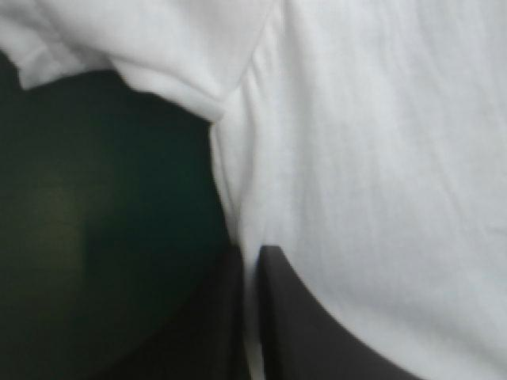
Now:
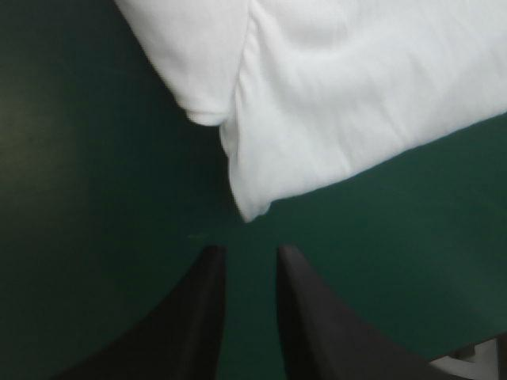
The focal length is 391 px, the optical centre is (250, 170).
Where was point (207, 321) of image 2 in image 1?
on the gripper
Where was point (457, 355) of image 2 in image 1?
out of view
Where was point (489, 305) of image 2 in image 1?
out of view
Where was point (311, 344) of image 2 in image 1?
on the gripper
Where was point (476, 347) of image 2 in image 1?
out of view
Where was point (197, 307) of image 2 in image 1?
on the gripper
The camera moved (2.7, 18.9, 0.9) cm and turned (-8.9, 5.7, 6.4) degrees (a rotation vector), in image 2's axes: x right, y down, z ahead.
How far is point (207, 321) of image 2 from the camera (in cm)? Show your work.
Same point in image 1: it moves with the camera, so can't triangulate
Depth: about 8.1 cm
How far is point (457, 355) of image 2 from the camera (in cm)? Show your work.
Same point in image 1: out of view, so can't triangulate
Depth: about 24.0 cm
